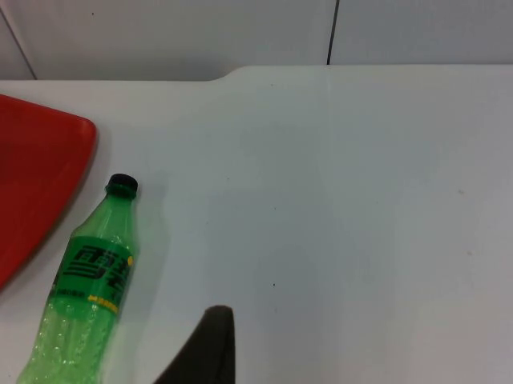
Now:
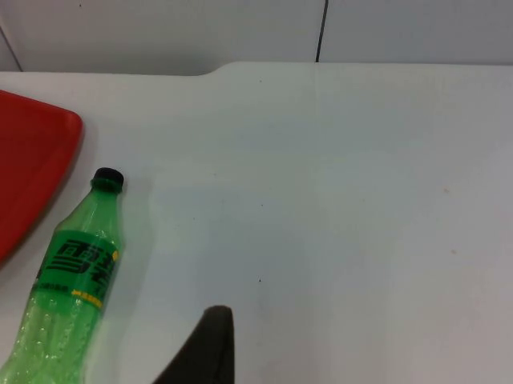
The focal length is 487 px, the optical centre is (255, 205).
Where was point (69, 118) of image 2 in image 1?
[83, 125]
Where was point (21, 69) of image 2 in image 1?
[35, 77]
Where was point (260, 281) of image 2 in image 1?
[273, 284]
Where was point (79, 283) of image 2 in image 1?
[95, 289]
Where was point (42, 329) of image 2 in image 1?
[60, 334]
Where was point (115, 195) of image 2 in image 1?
[129, 201]
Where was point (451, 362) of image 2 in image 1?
[468, 364]
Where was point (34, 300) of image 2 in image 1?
[51, 306]
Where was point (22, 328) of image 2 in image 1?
[39, 334]
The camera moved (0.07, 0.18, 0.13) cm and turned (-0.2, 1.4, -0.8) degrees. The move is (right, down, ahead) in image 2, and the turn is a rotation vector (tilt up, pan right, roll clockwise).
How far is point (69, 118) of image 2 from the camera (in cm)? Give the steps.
Same point in image 1: (83, 125)
Lens distortion: small
With the camera's turn undone = (83, 125) rotated by (0.2, -1.4, 0.8) degrees = (71, 120)
Shift in x = 71 - 69 = 2 px, too small to triangulate
Depth ≈ 56.9 cm
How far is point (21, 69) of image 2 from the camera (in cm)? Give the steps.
Same point in image 1: (35, 77)
Lens distortion: small
With the camera's turn undone = (35, 77) rotated by (0.2, -1.4, 0.8) degrees = (22, 71)
Shift in y = 71 - 69 = 2 px, too small to triangulate
Depth ≈ 66.4 cm
